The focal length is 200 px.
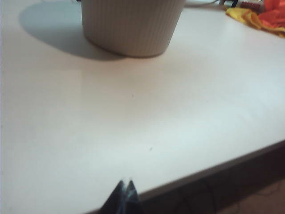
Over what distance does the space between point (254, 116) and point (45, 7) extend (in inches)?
20.38

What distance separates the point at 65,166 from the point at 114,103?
0.373 feet

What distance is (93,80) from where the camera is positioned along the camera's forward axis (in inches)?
12.56

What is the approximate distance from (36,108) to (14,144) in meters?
0.056

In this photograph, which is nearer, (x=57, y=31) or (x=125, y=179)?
(x=125, y=179)

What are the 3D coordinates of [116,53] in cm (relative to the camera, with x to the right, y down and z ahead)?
(-5.8, -10.5, 39.6)

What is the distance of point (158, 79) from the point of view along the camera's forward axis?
0.361 meters

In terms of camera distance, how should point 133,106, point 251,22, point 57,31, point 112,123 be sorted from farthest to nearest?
point 251,22
point 57,31
point 133,106
point 112,123

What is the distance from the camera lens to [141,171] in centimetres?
21.8

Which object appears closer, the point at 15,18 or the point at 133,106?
the point at 133,106

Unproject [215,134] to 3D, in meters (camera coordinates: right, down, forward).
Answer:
(0.097, 0.038, 0.285)

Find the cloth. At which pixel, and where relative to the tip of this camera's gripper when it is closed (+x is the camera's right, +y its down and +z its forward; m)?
(258, 18), offset (0.429, -0.371, 0.664)

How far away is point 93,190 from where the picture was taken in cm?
19.3

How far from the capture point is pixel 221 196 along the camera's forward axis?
0.987 metres

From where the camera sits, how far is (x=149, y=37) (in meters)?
0.374

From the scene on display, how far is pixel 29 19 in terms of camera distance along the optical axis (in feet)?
1.400

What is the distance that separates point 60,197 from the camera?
0.182 meters
